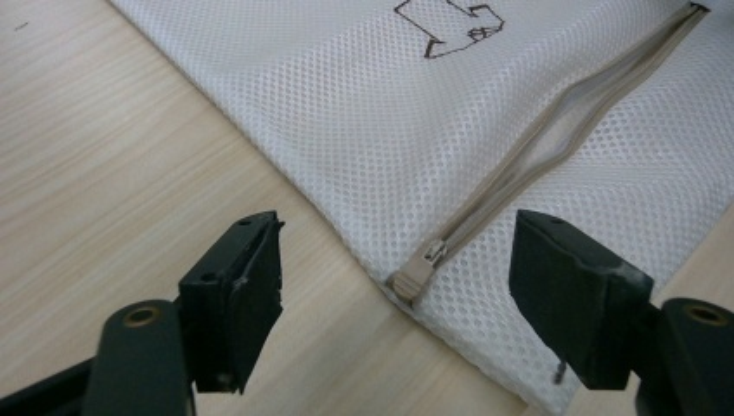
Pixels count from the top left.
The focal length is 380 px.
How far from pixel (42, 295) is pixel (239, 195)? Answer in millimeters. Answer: 87
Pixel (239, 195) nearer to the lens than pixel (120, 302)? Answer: No.
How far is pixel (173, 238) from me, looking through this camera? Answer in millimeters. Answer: 165
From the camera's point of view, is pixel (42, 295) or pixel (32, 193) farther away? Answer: pixel (32, 193)
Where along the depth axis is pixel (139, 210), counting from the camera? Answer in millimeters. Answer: 171
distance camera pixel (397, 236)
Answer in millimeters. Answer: 162
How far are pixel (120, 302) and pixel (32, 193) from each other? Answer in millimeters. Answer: 76
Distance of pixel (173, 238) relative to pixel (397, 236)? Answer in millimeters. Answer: 98
